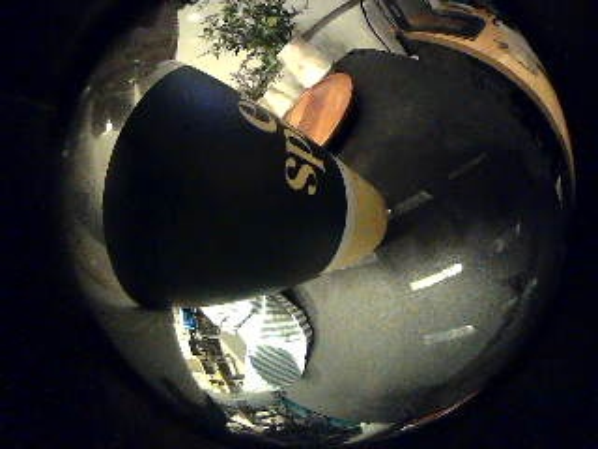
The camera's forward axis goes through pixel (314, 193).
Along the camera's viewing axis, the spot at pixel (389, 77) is 196 millimeters out.
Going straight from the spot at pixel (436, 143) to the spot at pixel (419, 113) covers 53 millimeters.
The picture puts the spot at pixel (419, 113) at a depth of 142 millimeters.
